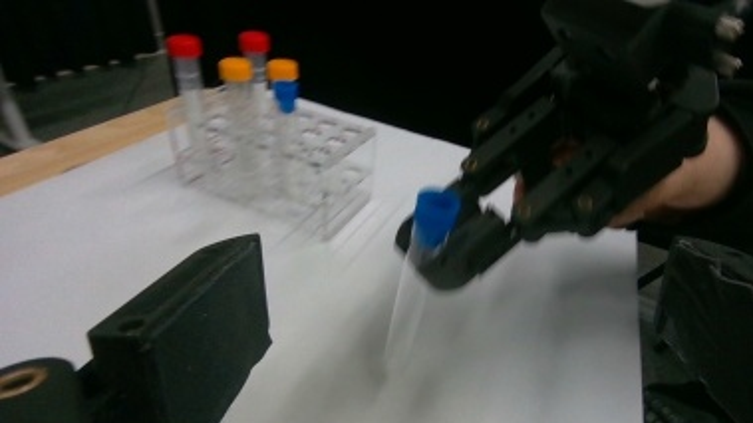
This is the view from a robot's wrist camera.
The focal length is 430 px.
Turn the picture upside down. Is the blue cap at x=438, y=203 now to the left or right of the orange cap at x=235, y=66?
Left
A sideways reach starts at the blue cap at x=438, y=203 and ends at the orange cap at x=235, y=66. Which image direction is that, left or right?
Left
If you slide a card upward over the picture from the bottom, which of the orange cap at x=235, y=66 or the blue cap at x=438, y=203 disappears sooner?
The blue cap
